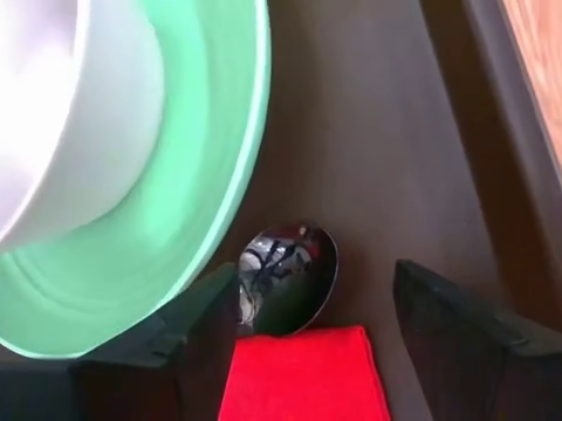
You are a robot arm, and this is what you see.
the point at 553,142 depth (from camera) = 0.127m
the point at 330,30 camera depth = 0.167m
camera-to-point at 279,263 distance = 0.145m
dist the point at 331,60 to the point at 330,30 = 0.014m
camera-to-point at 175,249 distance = 0.190m
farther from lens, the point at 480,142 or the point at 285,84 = the point at 285,84
